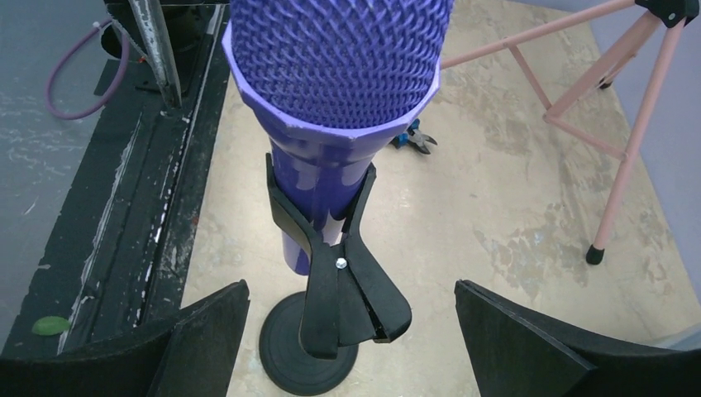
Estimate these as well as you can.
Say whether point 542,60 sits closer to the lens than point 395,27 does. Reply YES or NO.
NO
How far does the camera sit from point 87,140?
From the viewpoint of this photo, point 87,140 is 45.1 cm away.
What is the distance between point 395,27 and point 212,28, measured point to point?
The distance from point 395,27 to point 212,28 is 61.3 cm.
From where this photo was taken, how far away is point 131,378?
From the viewpoint of this photo, point 131,378 is 6.8 cm away.
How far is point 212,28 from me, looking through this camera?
Measured from the camera, point 212,28 is 57.6 cm away.
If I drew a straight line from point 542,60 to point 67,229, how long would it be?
From point 542,60 to point 67,229 it is 80.3 cm.
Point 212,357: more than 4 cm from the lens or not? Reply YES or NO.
YES
